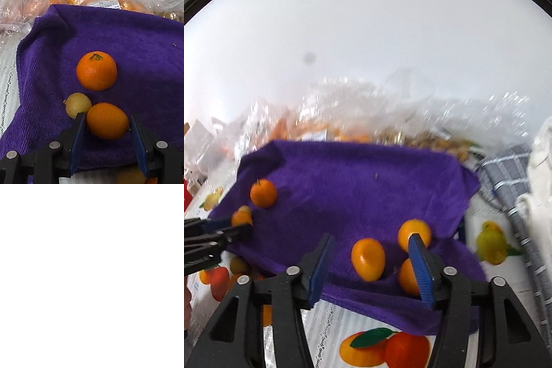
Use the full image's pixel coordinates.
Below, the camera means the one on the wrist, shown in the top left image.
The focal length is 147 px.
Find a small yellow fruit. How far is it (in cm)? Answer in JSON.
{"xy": [78, 105], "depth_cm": 12.5}
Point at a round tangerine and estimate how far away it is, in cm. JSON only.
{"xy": [96, 70], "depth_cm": 13.8}
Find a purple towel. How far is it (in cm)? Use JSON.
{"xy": [158, 57], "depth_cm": 21.4}
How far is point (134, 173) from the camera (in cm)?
10.0
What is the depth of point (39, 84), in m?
0.121
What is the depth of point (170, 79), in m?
0.193
